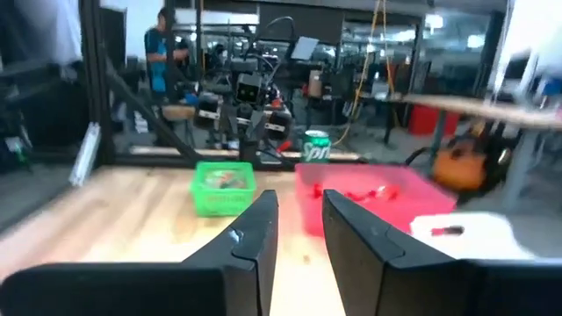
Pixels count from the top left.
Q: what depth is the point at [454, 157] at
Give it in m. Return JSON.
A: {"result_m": 2.79}
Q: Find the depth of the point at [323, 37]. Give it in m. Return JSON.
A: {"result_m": 3.93}
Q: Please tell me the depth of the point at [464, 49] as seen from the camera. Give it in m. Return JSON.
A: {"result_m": 4.13}
